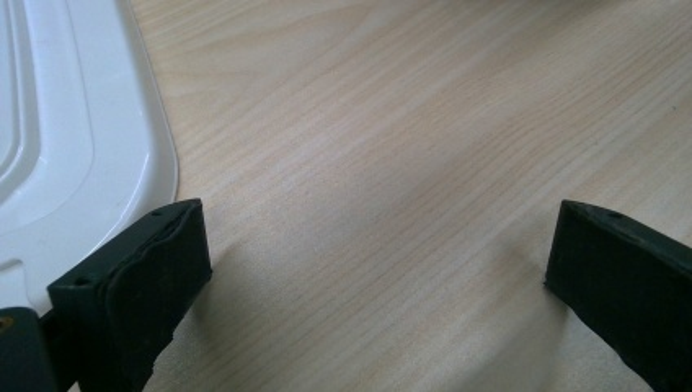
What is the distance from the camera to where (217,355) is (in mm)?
93

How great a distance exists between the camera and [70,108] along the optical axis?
4.74 inches

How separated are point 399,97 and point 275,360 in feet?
0.308

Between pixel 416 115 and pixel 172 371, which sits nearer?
pixel 172 371

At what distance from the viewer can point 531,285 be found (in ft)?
0.326

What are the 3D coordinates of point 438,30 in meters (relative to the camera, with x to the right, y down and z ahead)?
(0.037, -0.067, 0.142)

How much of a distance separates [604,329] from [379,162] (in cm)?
7.2

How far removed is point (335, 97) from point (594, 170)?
9.0 cm

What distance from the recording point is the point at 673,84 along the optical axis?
129 mm

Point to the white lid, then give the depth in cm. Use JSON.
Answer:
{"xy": [74, 139], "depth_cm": 11.5}

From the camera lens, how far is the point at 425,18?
145mm

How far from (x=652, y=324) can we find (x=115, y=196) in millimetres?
130

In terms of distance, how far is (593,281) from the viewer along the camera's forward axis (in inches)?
2.82

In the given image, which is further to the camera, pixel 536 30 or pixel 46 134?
pixel 536 30

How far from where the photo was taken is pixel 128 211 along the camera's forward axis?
0.333 ft

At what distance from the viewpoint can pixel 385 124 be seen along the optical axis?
0.123m

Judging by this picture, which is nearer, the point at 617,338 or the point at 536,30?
the point at 617,338

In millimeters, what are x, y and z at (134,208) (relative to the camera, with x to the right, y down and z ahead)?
(-61, 3, 102)
